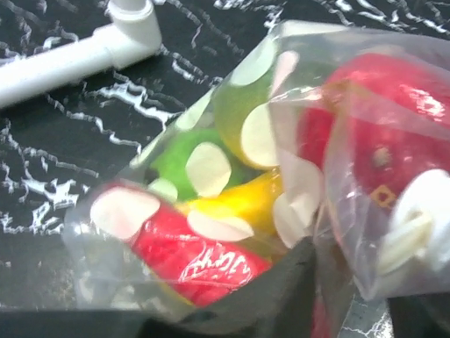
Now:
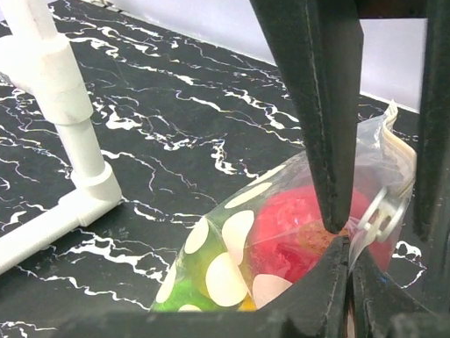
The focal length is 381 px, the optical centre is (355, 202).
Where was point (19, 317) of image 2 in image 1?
[42, 146]
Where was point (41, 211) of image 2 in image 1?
[75, 40]
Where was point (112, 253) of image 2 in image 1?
[143, 103]
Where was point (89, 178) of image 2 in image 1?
[127, 12]
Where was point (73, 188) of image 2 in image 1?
[109, 21]
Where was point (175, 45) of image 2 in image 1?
out of view
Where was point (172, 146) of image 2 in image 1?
[224, 2]
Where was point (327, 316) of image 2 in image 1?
on the gripper
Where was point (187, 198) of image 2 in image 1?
[230, 64]
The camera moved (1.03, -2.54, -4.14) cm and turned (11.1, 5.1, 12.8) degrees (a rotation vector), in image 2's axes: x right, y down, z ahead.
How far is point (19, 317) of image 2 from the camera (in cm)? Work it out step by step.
Match in image 1: (42, 146)
Lens distortion: too large to triangulate
Depth by eye ≈ 30.4 cm
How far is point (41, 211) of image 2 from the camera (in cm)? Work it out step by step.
Match in image 1: (75, 40)
Lens distortion: too large to triangulate
Depth by eye ≈ 37.0 cm
